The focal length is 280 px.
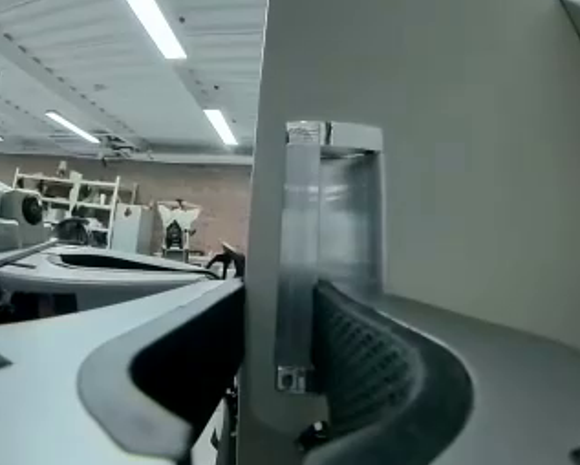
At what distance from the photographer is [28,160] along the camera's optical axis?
13.853 ft

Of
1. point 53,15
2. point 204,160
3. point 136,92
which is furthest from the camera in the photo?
point 204,160

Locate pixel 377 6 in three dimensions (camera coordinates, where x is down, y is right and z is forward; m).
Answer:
(-0.105, 0.044, 0.100)

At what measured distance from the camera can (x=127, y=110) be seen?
135.09 inches

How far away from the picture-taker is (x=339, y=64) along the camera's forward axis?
10.5 cm

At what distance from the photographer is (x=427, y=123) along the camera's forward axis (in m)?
0.103

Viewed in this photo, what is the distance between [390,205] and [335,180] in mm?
24

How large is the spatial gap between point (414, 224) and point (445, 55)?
7.9cm

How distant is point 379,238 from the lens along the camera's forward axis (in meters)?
0.110

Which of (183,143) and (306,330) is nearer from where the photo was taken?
(306,330)

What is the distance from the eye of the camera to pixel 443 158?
0.343 feet

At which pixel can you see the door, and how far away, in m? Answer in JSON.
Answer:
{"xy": [472, 151], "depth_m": 0.104}

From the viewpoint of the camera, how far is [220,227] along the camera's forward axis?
470.6 cm

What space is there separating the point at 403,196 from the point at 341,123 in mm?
39

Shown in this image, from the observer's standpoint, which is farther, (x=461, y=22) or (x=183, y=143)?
(x=183, y=143)

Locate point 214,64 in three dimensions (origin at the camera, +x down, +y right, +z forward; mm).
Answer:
(-1690, -794, 2437)

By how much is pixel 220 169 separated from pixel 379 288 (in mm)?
4936

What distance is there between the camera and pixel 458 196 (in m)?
0.107
